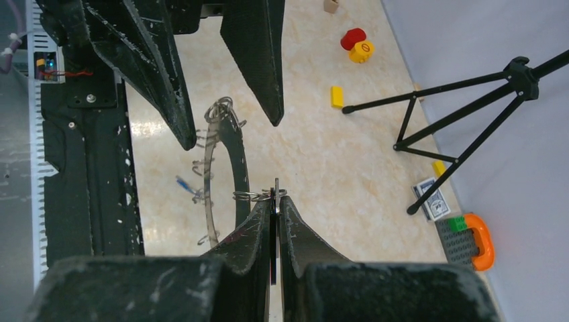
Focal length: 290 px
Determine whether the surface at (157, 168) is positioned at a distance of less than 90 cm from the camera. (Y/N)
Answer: Y
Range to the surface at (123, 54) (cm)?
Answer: about 14.3 cm
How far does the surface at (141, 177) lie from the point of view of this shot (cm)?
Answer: about 46.7 cm
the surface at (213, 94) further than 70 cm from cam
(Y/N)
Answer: N
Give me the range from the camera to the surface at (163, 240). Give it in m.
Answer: about 0.452 m
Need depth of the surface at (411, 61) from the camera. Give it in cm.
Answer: about 82.5 cm
